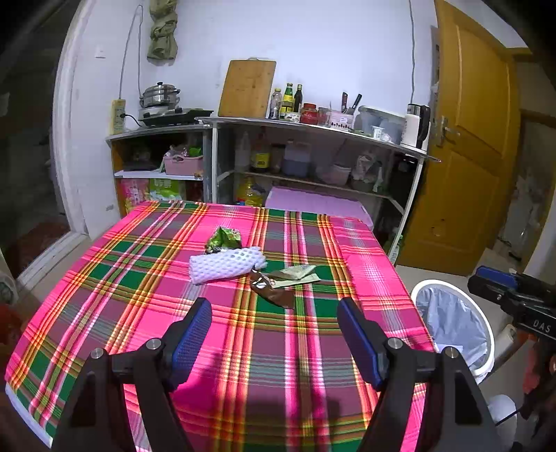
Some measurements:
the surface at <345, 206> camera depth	1113 millimeters
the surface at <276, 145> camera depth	1190 millimeters
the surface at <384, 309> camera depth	269 millimeters
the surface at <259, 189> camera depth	1342 millimeters
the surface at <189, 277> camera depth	291 millimeters
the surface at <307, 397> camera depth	165 millimeters
